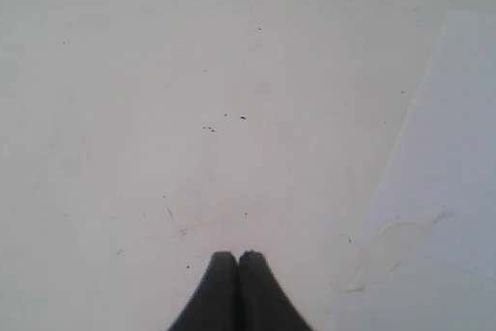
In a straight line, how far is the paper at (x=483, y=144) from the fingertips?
About 226 millimeters.
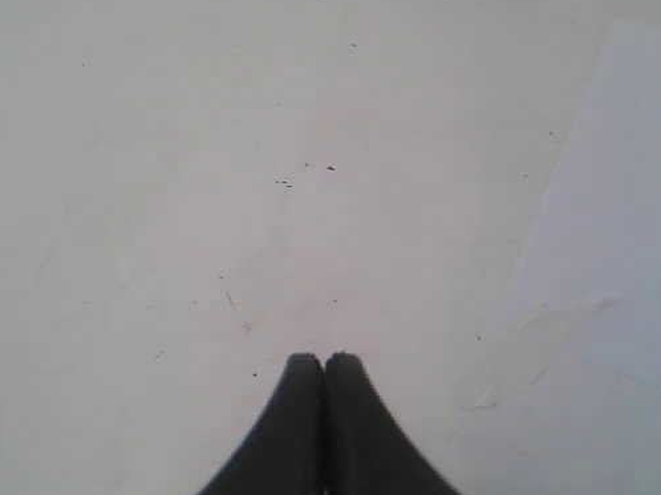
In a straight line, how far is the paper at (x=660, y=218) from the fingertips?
About 219 millimeters.
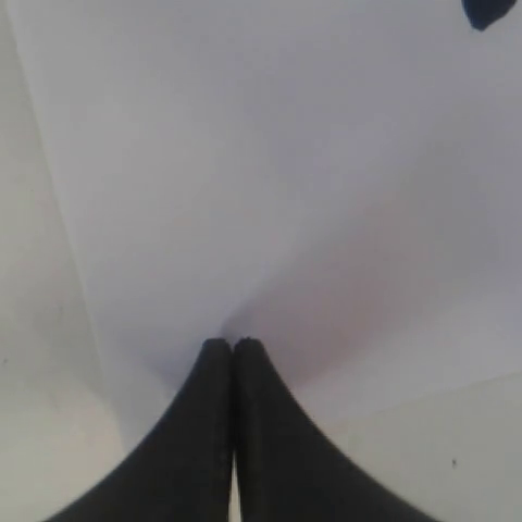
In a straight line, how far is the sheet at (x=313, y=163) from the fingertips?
About 52 millimeters.
